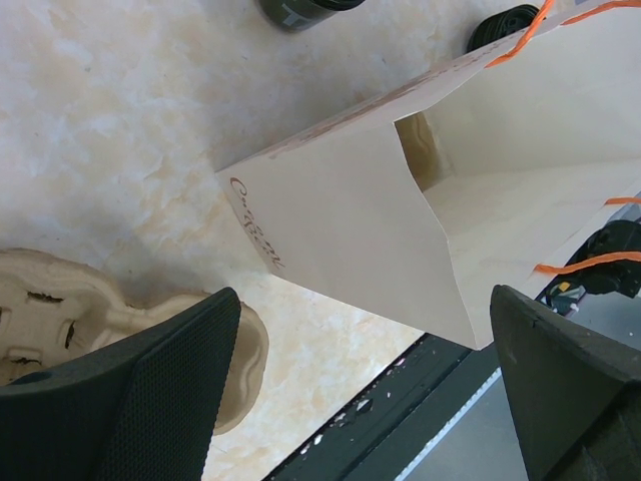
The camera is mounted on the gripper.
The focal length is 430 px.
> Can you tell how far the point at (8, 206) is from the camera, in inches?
13.6 inches
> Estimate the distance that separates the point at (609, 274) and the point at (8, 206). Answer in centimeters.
61.1 centimeters
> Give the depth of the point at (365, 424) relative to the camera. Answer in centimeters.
48.9 centimeters
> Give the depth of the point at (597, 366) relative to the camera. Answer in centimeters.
7.6 centimeters
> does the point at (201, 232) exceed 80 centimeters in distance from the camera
No
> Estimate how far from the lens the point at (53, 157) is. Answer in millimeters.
356 millimeters
